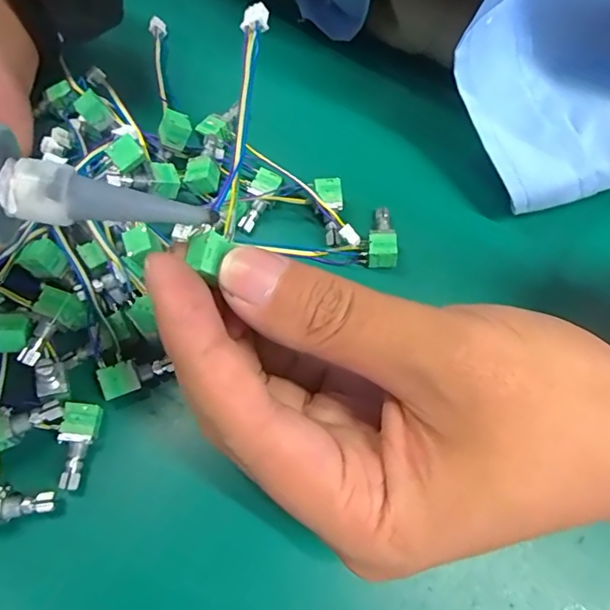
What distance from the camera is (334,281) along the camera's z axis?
0.414 ft

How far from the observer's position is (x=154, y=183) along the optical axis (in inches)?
7.71

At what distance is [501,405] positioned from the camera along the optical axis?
113 millimetres

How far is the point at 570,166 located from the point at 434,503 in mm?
155

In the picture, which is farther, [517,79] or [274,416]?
[517,79]

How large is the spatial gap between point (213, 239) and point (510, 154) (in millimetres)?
139

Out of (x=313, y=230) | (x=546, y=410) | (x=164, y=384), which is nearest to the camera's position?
(x=546, y=410)

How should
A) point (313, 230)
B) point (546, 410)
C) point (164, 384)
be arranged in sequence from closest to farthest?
point (546, 410), point (164, 384), point (313, 230)

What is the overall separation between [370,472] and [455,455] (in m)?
0.021

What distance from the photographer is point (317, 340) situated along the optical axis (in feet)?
0.403

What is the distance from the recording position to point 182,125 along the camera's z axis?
0.206 meters

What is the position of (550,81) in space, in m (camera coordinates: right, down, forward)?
(0.101, -0.092, 0.200)

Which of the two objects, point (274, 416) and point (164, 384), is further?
point (164, 384)

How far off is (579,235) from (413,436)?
0.494ft

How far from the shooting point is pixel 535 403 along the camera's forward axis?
113 mm

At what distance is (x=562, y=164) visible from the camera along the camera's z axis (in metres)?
0.200

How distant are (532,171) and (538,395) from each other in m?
0.123

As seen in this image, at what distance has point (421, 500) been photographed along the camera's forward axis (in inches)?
4.52

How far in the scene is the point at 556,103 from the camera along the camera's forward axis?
0.200m

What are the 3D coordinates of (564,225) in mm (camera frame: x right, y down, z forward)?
(118, -36, 220)

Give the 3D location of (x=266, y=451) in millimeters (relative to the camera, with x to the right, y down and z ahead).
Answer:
(-9, 34, 113)

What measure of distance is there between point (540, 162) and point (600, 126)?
0.027m
